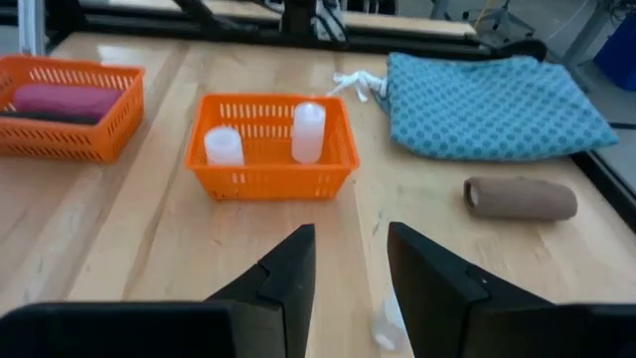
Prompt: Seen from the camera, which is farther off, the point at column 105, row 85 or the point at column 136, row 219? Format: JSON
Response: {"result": "point at column 105, row 85"}

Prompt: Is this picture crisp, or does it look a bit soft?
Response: It looks a bit soft and blurry, with little fine detail.

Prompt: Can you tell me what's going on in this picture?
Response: A black two-fingered gripper is over a wooden table with a white object between its fingers, two orange baskets, a patterned blue cloth and a brown roll.

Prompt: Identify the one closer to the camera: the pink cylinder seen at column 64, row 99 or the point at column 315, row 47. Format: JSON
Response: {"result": "pink cylinder seen at column 64, row 99"}

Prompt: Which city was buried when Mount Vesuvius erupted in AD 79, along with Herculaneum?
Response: Pompeii was buried in that eruption.

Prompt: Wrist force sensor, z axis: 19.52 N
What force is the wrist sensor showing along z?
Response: 19.52 N

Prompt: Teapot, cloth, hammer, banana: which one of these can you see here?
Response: Cloth

